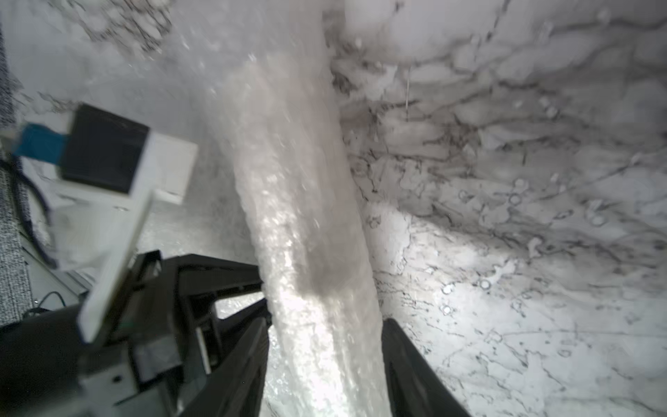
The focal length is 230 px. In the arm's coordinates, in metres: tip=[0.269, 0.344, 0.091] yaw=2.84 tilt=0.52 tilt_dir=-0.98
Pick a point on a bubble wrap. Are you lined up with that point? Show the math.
Bubble wrap: at (276, 119)
Spot straight below the gripper: (369, 267)
Offset right in the image ≈ -0.036 m
Offset up in the image ≈ 0.084 m
Image right, in the arm's axes = (cos(yaw), sin(yaw)) = (cos(2.84), sin(2.84)) = (-0.955, 0.297)
Image up, in the arm's axes = (-sin(yaw), cos(yaw)) = (-0.297, -0.955)
Move = offset right * image right + offset up * image up = -0.036 * (-0.955, 0.297) + 0.084 * (-0.297, -0.955) = (0.009, -0.091) m
New position = tip + move = (0.269, 0.344) + (0.009, -0.091) = (0.278, 0.253) m
Distance to move = sqrt(0.009^2 + (-0.091)^2) = 0.091 m
Lined up (within 0.02 m)? 0.091 >= 0.02, so no
